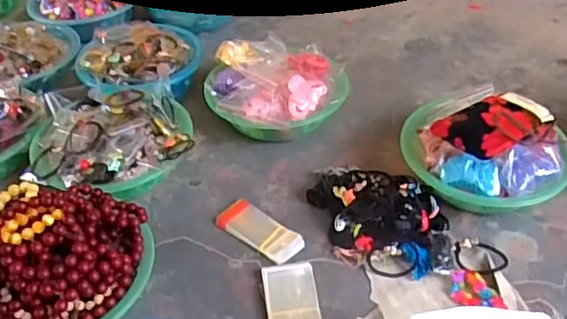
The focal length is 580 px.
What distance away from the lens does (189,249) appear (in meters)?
0.807

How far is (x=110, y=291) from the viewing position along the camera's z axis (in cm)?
67.7

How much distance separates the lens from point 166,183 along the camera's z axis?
904 mm

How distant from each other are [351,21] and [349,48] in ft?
0.397

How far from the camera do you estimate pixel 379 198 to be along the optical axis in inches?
31.01

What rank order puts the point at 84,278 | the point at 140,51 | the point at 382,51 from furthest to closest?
the point at 382,51 → the point at 140,51 → the point at 84,278

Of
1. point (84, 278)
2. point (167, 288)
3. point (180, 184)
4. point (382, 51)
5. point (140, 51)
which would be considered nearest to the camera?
point (84, 278)

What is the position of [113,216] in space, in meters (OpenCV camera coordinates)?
(-0.215, 0.072, 0.733)

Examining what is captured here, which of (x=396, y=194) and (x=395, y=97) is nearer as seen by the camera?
(x=396, y=194)

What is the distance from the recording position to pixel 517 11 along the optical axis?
4.442 feet

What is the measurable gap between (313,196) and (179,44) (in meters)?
0.406

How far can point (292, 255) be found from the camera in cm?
79.5

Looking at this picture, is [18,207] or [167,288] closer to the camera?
[18,207]

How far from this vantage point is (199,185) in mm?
907

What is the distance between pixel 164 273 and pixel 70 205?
6.52 inches

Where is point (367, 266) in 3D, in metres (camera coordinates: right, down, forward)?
(0.113, 0.143, 0.777)

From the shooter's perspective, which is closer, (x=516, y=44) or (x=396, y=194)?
(x=396, y=194)

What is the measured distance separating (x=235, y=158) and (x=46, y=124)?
0.300 m

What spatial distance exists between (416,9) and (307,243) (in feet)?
2.504

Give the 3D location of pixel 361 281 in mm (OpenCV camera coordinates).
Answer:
(103, 161, 764)

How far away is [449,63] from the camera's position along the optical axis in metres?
1.158

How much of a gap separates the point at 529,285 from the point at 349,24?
737mm

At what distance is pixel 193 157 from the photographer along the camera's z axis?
0.951 metres
